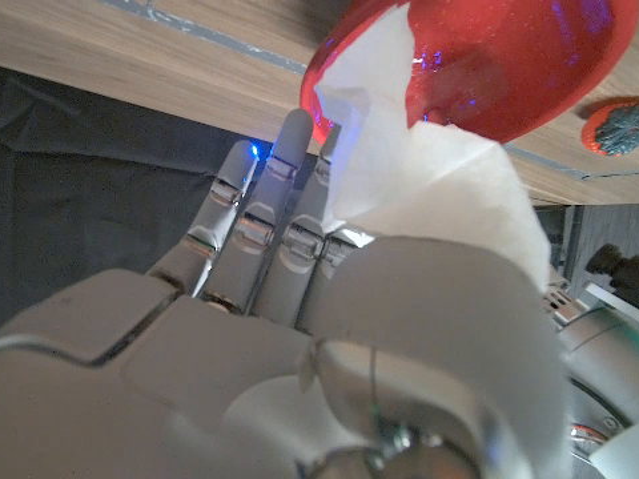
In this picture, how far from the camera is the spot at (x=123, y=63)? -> 32.6 cm
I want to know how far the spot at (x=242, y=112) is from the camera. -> 42.4 cm
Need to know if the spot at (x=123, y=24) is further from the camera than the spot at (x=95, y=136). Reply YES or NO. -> NO
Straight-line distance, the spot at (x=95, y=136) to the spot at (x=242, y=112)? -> 24.3 cm
